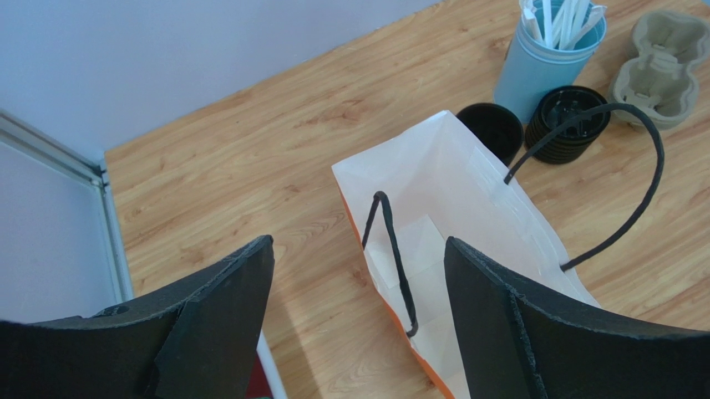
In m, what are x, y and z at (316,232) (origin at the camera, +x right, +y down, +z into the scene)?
(-0.068, 0.046, 0.560)

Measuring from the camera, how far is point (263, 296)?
13.4cm

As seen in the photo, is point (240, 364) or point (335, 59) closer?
point (240, 364)

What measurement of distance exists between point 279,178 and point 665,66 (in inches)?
24.37

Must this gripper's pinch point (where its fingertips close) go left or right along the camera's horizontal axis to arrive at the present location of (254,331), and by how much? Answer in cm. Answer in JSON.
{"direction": "left", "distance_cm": 3.5}

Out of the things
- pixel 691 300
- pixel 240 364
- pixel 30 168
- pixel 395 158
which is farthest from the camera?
pixel 30 168

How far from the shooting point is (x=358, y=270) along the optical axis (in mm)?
531

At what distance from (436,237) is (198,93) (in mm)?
489

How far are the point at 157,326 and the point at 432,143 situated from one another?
29.2cm

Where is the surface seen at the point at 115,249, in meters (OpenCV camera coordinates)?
(-0.414, 0.078, 0.602)

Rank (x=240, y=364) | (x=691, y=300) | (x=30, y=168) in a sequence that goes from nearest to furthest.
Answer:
1. (x=240, y=364)
2. (x=691, y=300)
3. (x=30, y=168)

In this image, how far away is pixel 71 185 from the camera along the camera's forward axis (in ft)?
2.04

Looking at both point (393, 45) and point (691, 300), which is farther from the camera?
point (393, 45)

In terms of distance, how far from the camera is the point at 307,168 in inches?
23.74

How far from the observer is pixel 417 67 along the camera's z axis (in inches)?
25.90

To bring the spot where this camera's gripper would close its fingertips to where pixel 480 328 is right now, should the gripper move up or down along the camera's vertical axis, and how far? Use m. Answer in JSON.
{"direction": "down", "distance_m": 0.018}

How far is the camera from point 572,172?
21.78 inches

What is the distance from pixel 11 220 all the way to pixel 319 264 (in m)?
0.42

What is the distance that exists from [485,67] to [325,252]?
0.43 metres

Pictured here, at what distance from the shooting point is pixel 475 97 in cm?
62.2

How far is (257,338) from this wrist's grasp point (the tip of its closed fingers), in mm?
51

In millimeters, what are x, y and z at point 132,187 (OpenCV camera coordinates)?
(-396, -27, 623)

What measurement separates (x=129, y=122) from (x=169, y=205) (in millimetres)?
175

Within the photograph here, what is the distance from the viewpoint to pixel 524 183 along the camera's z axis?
0.55 meters

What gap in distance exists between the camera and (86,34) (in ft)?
1.60

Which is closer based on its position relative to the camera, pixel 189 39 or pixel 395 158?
pixel 395 158

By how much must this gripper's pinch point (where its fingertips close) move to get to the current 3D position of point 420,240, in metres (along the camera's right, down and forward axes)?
(0.090, 0.037, 0.387)
